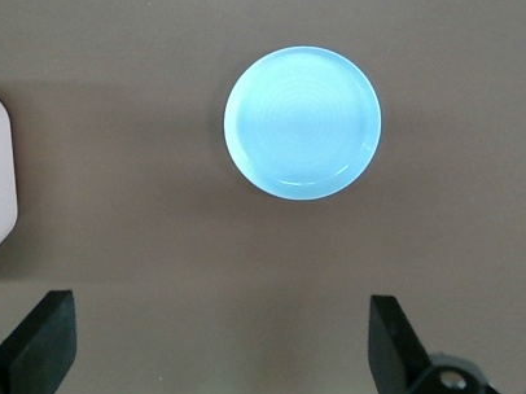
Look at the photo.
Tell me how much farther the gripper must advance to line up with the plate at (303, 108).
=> 0.44 m
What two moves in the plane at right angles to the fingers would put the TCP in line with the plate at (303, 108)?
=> Right: 0.07 m, up: 0.03 m
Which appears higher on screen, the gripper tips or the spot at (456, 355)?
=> The gripper tips
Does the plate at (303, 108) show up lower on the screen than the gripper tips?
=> No
